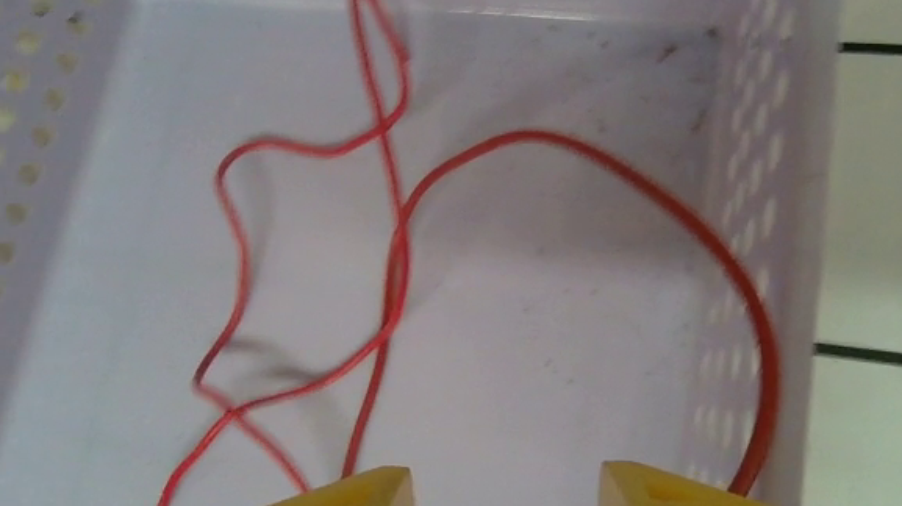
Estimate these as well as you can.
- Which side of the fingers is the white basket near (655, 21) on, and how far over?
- Something like 5.0 centimetres right.
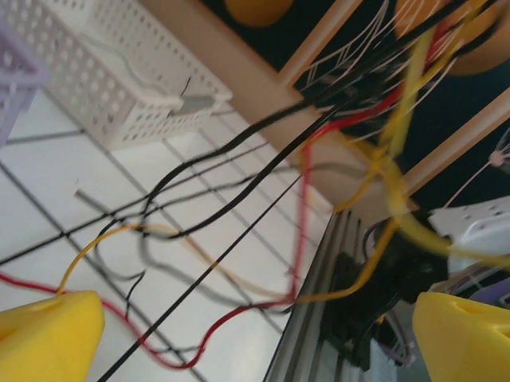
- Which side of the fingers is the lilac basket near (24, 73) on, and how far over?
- Something like 17.2 centimetres left.
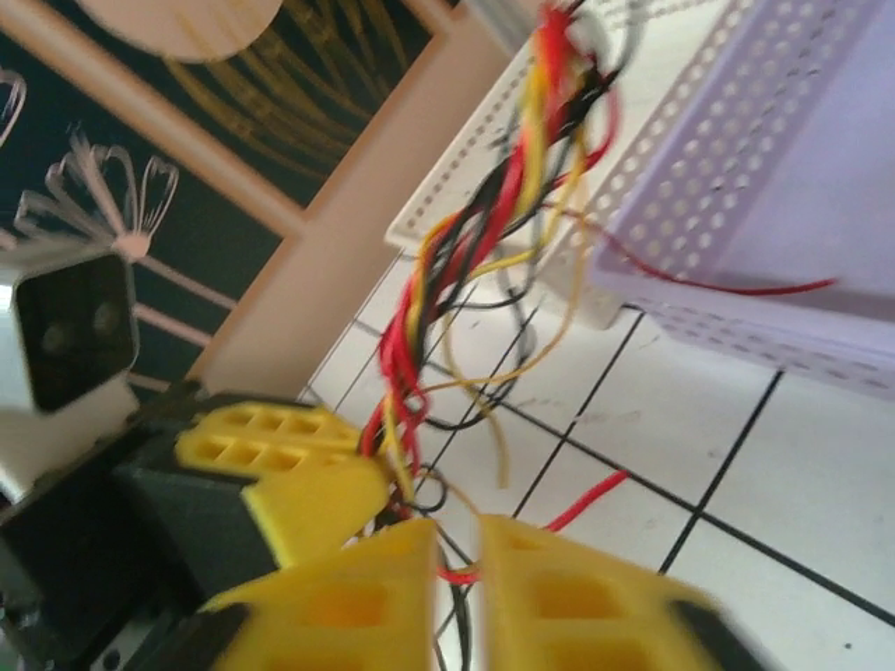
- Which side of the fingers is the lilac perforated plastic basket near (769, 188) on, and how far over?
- Something like 19.7 centimetres right.
